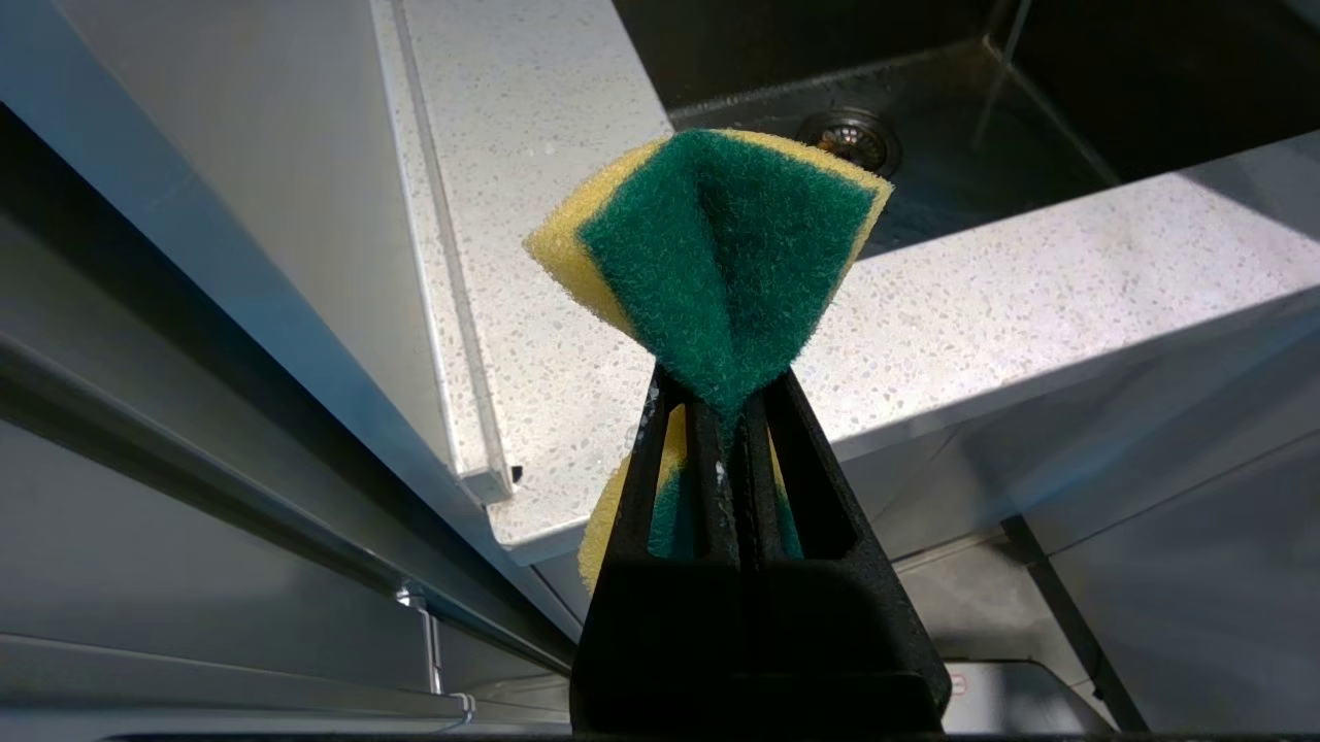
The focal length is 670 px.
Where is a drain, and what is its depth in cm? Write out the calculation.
Position in the image: (846, 130)
Edges: (810, 116), (899, 154)
Span in the image = √((899 - 810)² + (154 - 116)²) = 97 px
Physical span ≈ 11.0 cm
Depth = focal length × physical span / span in the image = 670 × 11.0 / 97 = 76.0 cm
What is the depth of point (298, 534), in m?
0.242
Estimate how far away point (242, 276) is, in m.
0.156
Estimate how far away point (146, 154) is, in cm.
12.5
